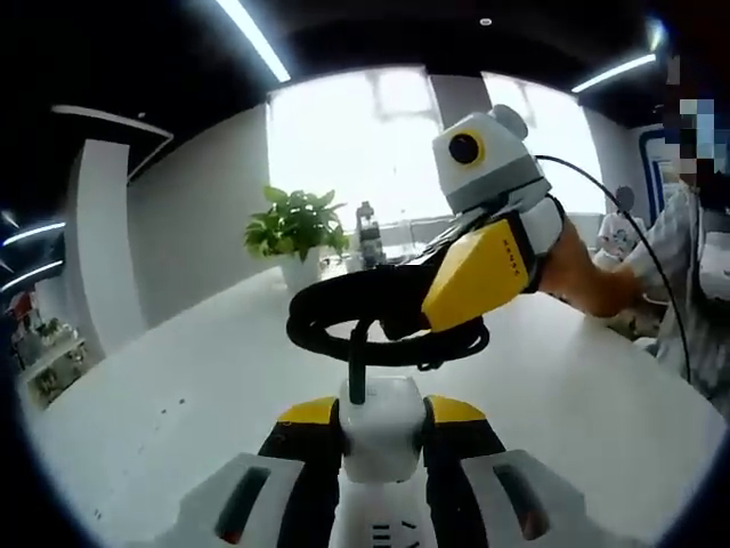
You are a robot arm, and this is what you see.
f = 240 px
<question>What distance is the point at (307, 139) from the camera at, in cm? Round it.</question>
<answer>Depth: 190cm.</answer>
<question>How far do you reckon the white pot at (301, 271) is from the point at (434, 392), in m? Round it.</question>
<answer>I get 0.62m.</answer>
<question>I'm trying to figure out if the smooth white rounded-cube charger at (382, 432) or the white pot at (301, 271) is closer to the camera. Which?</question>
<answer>The smooth white rounded-cube charger is nearer.</answer>
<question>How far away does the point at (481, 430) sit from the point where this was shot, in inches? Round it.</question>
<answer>That's 3in.</answer>
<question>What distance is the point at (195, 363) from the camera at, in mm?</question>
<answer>Its depth is about 326mm.</answer>
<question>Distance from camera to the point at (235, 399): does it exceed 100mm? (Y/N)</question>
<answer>Y</answer>
